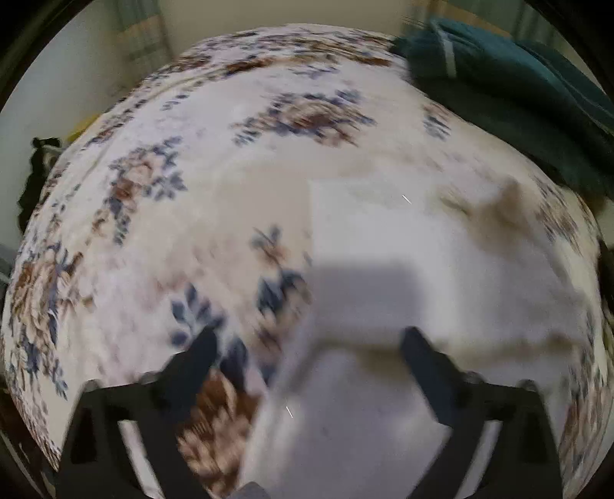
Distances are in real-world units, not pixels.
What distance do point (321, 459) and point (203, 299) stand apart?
7.85 inches

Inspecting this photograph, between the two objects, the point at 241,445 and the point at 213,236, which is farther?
the point at 213,236

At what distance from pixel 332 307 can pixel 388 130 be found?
0.326 meters

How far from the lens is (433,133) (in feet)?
1.233

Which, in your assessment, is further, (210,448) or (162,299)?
(162,299)

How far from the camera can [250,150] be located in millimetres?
315

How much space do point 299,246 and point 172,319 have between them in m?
0.159

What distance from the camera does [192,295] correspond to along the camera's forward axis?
22.6 cm

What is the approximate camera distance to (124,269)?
0.235 m

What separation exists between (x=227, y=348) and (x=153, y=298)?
10.6 centimetres

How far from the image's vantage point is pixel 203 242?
25.1 cm

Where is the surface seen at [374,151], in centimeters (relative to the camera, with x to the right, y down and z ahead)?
(10.2, -16.4, 32.6)

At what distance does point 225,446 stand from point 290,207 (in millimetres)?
271

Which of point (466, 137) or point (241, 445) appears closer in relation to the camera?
point (241, 445)

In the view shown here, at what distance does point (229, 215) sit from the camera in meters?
0.265

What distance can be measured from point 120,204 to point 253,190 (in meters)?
0.232

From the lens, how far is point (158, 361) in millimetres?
196

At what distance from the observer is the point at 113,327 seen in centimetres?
20.5

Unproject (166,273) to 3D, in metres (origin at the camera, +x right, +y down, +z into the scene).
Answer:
(-0.161, 0.018, 0.235)

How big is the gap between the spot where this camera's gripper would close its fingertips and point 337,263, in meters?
0.123

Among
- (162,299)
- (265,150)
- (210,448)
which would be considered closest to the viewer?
(210,448)

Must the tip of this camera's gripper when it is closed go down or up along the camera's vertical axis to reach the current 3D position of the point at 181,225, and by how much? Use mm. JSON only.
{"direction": "up", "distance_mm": 76}

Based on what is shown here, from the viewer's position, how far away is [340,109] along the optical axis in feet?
1.230

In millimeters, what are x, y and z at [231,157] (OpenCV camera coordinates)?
(-110, -146, 308)

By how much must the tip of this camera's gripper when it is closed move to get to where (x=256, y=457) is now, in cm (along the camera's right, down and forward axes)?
(-4.9, 15.4, 3.1)

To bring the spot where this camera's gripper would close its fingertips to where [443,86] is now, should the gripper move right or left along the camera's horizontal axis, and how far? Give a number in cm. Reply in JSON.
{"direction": "right", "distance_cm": 32.5}

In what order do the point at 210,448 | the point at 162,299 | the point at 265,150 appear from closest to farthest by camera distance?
the point at 210,448 < the point at 162,299 < the point at 265,150
